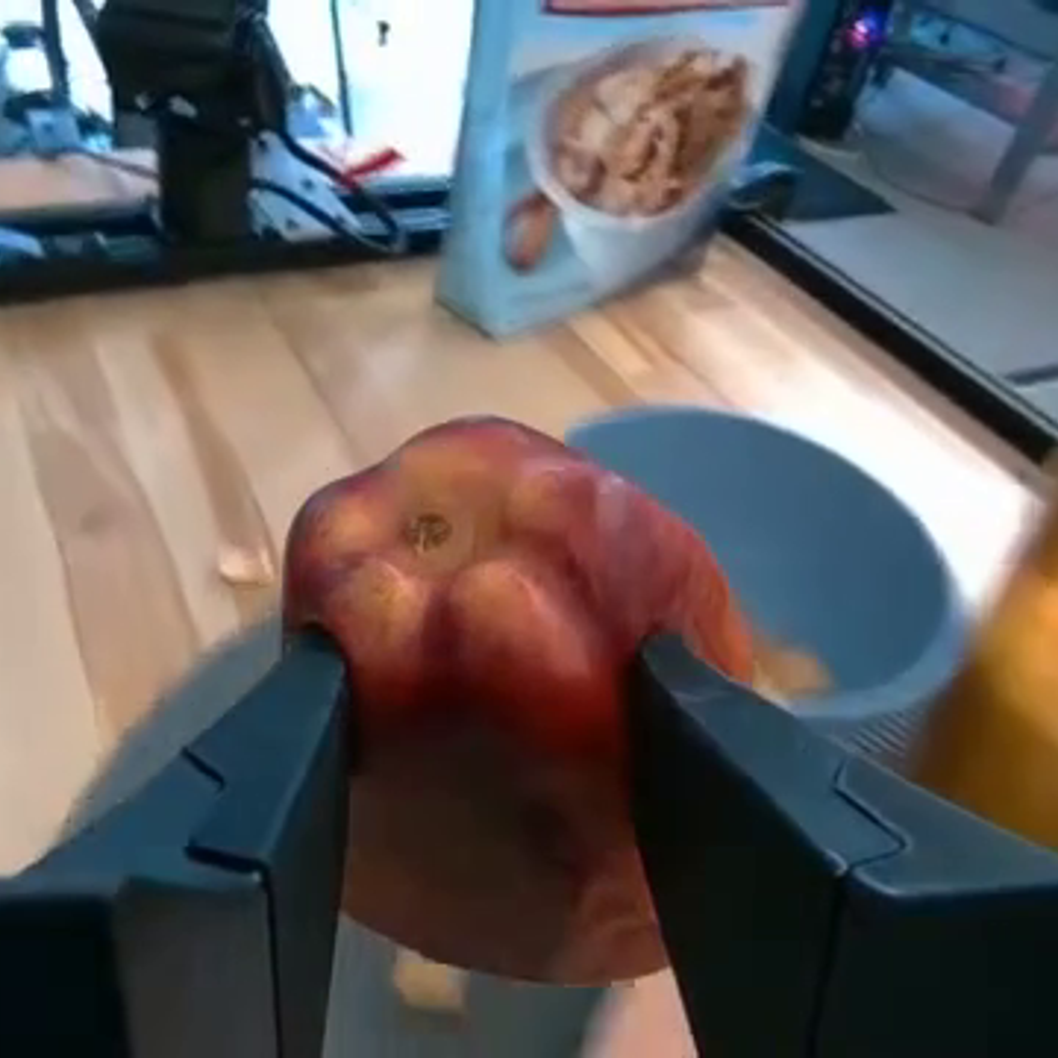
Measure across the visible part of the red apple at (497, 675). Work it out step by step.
True size ≈ 6.6 cm
Endpoints: (415, 950), (567, 446)
Size in the image = √((567 − 415)² + (950 − 446)²) = 526 px
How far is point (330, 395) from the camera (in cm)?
48.8
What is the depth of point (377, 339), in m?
0.534
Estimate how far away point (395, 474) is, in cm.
11.4
